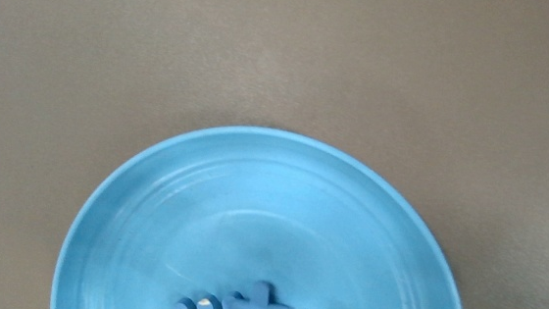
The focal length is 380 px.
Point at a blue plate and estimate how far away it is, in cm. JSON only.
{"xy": [223, 209], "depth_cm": 19.2}
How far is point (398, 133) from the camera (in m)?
0.181
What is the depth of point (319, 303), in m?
0.189
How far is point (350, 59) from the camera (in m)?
0.182
